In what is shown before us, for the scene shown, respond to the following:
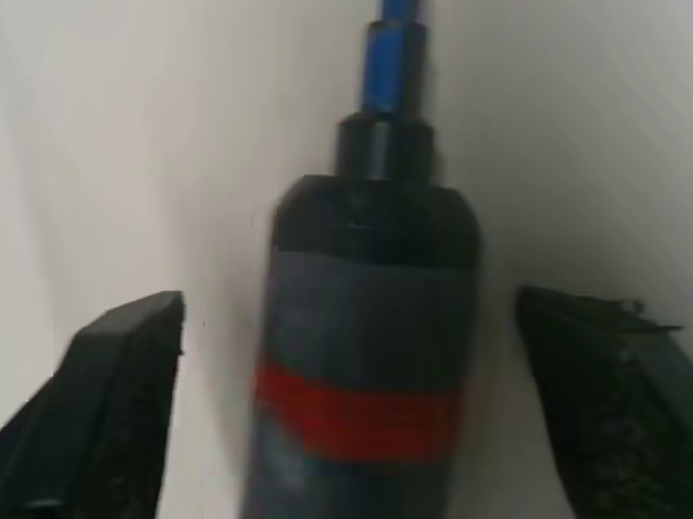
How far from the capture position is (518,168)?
10.2 centimetres

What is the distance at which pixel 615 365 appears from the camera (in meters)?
0.07

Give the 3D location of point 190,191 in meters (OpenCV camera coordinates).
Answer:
(-0.034, -0.015, 0.135)

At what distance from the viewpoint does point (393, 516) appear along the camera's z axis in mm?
90

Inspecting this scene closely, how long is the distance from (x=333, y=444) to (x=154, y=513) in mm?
27

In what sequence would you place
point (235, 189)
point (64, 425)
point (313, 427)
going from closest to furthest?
1. point (64, 425)
2. point (313, 427)
3. point (235, 189)

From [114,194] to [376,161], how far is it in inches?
3.20

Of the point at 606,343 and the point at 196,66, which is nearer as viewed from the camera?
the point at 606,343

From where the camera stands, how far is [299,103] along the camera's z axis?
0.12m

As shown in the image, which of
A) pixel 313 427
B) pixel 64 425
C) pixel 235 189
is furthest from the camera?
pixel 235 189

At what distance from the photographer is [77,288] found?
0.514ft

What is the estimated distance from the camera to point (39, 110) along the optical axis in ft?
0.53

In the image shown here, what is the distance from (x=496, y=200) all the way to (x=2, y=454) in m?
0.08

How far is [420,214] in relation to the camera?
90mm

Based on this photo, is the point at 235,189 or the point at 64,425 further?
the point at 235,189

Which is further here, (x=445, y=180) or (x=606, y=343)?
(x=445, y=180)

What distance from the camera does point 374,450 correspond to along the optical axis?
88mm

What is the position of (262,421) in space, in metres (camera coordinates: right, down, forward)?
(-0.013, 0.025, 0.096)

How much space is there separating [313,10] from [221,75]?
2.5 cm

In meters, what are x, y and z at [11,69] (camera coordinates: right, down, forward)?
(-0.094, -0.054, 0.167)

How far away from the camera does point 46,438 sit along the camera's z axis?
0.201 feet

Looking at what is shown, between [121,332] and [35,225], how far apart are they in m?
0.10
